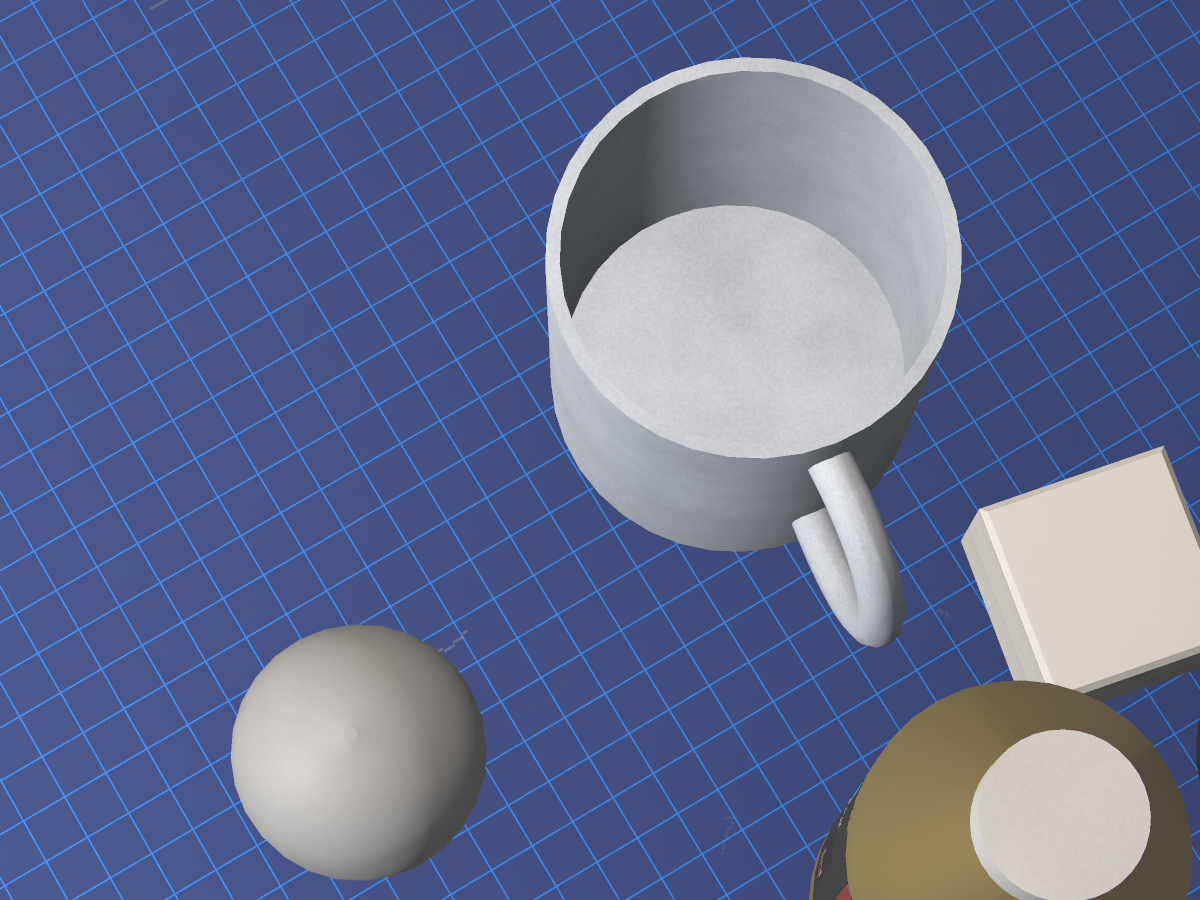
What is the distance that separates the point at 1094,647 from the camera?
28.64 inches

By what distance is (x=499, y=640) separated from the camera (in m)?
0.768

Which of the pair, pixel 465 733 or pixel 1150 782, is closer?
pixel 1150 782

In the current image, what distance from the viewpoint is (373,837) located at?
711mm

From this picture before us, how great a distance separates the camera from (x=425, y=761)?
27.96 inches

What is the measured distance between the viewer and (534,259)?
0.788m

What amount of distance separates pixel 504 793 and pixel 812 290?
0.140 metres

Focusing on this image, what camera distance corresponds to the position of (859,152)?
0.719 metres

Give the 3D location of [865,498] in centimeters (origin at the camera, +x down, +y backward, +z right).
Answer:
(1.0, -68.6, 5.5)

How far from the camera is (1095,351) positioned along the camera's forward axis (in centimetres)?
78.4

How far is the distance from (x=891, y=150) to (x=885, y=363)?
8.9 cm

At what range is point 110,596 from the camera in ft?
2.526

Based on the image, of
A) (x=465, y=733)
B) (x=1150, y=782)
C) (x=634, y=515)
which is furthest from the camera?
(x=634, y=515)

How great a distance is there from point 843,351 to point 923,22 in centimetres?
8.6

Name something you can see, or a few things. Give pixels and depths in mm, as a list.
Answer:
- mug (752, 315): 781 mm
- block (1093, 578): 731 mm

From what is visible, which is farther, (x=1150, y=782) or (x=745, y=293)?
(x=745, y=293)

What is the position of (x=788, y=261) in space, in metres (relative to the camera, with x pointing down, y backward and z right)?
(-0.045, -0.784, 0.045)

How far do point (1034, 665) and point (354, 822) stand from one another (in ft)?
0.508
